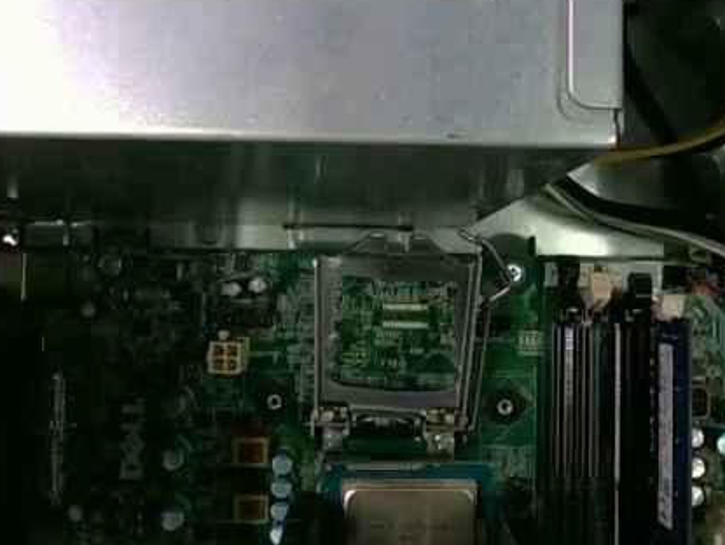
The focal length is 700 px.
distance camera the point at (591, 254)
9.1 inches

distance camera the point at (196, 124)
3.4 inches

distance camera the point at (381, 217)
7.8 inches

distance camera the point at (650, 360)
8.4 inches

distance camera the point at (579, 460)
8.8 inches

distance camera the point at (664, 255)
8.9 inches

